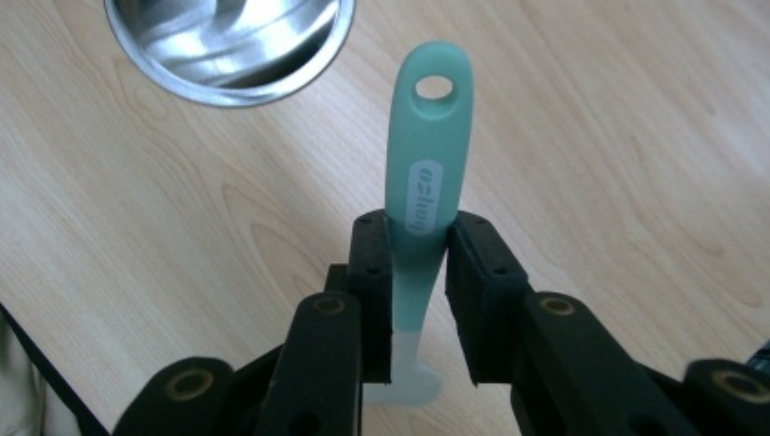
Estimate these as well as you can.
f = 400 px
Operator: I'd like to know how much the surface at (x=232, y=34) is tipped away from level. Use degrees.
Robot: approx. 0 degrees
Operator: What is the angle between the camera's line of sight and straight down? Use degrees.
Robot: approx. 7 degrees
